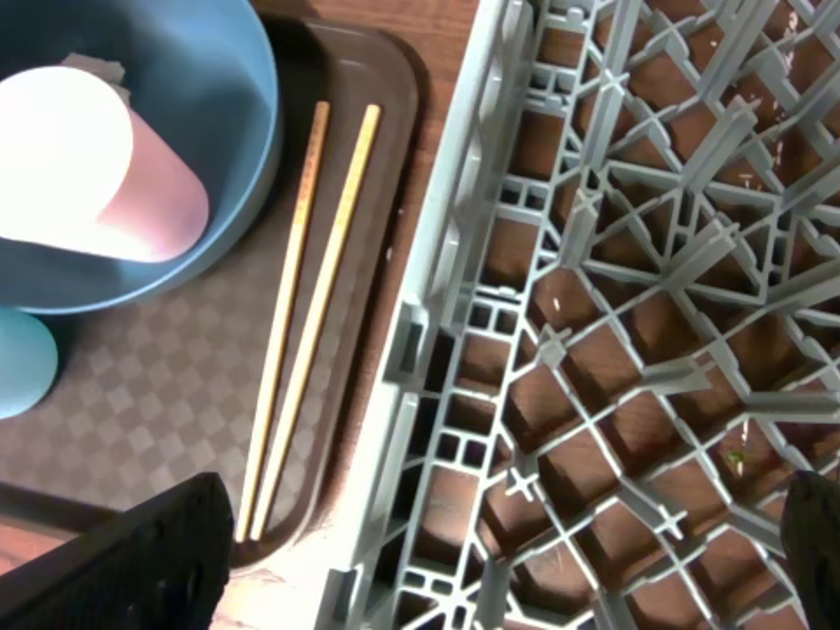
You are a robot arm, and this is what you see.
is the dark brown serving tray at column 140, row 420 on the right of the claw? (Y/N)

N.

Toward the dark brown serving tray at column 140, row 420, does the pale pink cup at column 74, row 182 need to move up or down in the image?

Down.

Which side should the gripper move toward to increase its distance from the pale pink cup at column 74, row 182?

Right.

